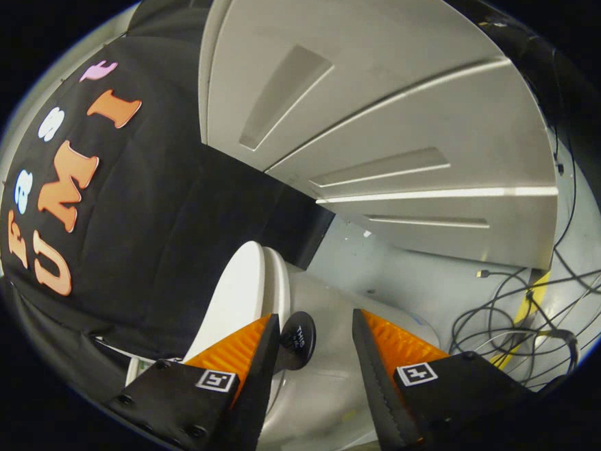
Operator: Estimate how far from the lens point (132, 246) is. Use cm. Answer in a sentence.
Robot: Point (132, 246) is at a depth of 85.5 cm.
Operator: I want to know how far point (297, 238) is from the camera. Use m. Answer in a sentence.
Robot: Along the camera's viewing axis, point (297, 238) is 1.287 m out.
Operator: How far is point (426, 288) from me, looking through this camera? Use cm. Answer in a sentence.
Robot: Along the camera's viewing axis, point (426, 288) is 48.1 cm out.
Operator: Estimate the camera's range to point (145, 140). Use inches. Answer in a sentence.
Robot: From the viewpoint of this photo, point (145, 140) is 30.4 in away.
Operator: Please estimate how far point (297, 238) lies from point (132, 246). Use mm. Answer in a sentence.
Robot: The distance from point (297, 238) to point (132, 246) is 900 mm.
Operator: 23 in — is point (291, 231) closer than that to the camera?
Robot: No
